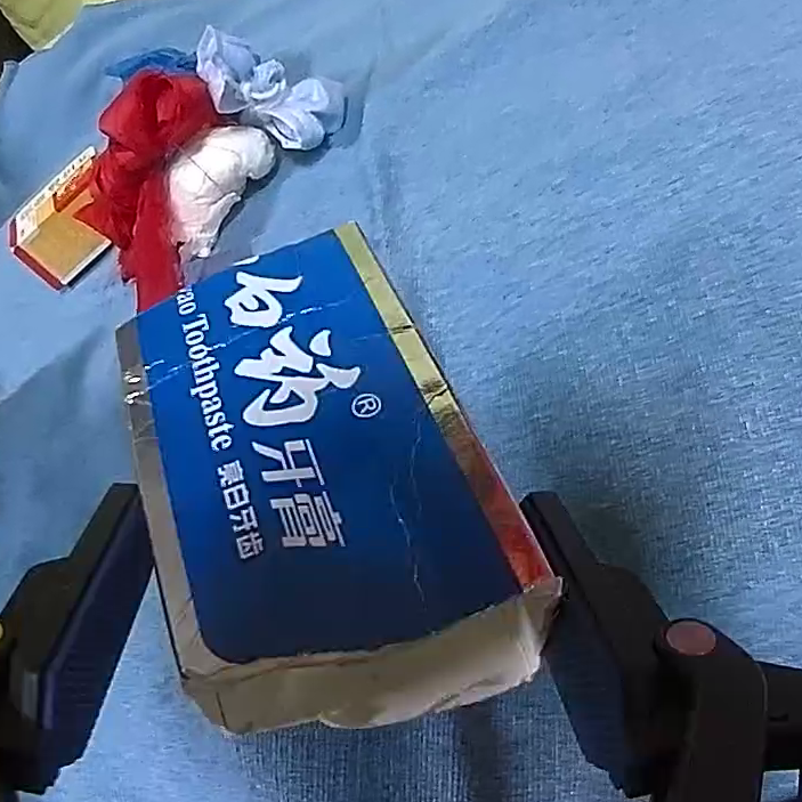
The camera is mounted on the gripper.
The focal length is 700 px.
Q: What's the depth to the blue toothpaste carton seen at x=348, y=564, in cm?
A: 9.2
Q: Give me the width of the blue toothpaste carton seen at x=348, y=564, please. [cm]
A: 5.2
